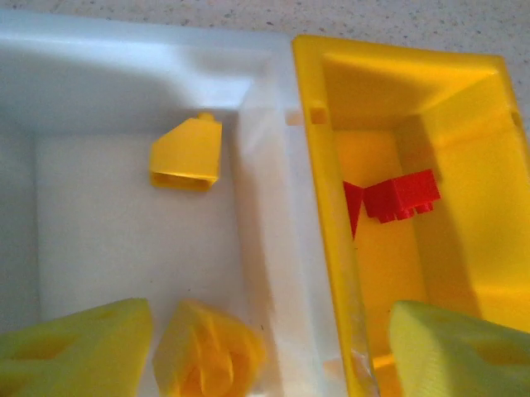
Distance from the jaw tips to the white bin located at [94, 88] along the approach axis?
6.5 cm.
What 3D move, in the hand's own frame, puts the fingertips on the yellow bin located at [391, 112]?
7.2 cm to the right / 3.1 cm up / 12.9 cm forward.
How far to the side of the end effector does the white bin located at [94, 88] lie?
7.1 cm to the left.
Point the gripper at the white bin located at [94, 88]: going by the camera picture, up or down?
Up.
